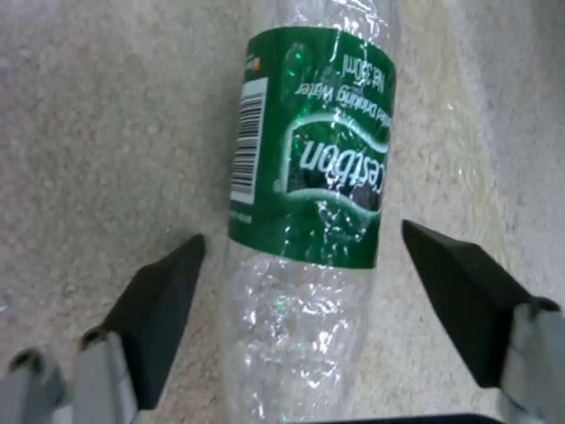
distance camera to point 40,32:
0.104 m
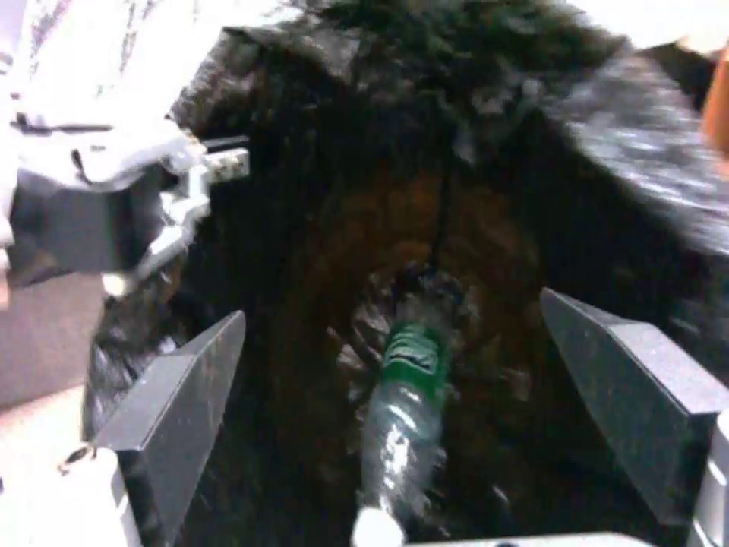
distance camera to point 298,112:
0.228 m
